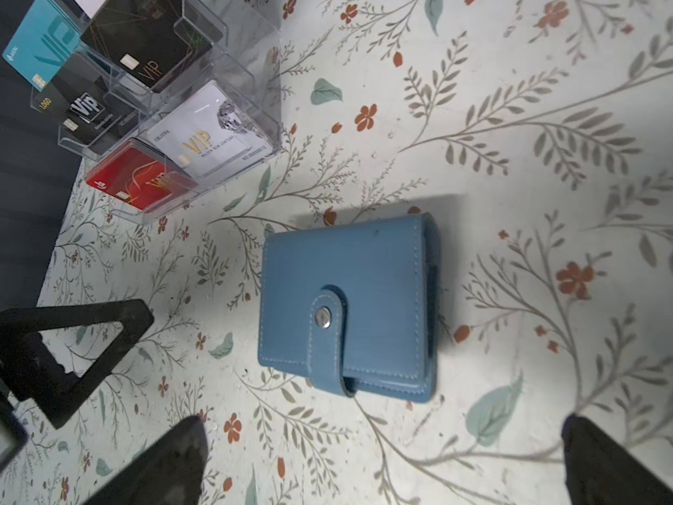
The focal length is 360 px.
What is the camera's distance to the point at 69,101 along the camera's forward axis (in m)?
0.32

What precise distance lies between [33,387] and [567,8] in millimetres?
325

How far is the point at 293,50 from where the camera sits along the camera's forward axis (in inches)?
10.94

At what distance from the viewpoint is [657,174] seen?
117 millimetres

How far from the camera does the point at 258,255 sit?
262 mm

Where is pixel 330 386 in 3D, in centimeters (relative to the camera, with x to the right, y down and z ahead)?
(-0.2, 5.9, 18.1)

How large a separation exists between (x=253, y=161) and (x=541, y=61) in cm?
20.1

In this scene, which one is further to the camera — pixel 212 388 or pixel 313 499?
pixel 212 388

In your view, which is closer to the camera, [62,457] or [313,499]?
[313,499]

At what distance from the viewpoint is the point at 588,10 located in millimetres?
140

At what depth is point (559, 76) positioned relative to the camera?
0.473ft

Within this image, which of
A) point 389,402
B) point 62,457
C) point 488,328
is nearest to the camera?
point 488,328

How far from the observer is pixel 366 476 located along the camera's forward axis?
17.8 cm

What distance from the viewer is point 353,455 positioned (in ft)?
0.61

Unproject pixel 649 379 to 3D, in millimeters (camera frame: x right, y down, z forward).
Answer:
(106, 40, 112)

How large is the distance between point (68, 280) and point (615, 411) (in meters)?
0.56

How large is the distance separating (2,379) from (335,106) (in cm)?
23.1
